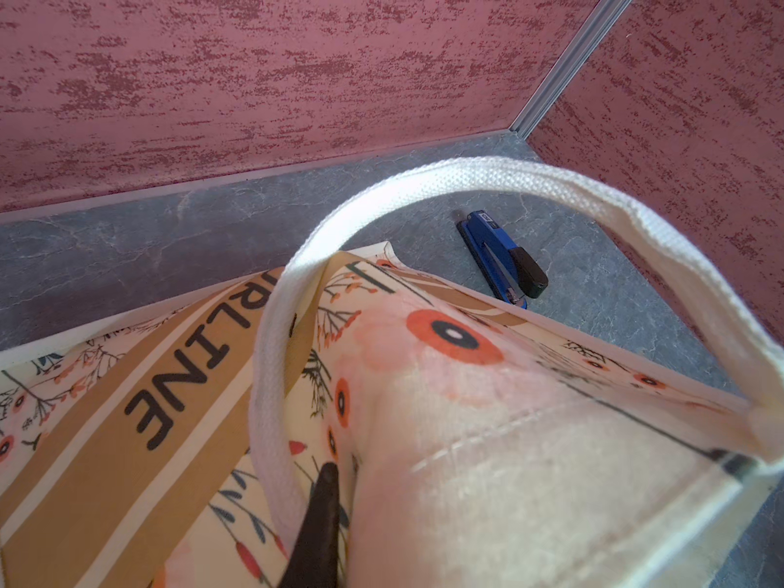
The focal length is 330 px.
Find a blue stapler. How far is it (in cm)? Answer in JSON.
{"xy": [516, 278], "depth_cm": 44.6}
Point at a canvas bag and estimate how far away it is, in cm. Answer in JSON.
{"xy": [535, 460], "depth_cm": 6.3}
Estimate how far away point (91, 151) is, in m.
0.356
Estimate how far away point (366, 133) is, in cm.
53.4
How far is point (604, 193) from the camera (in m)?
0.114
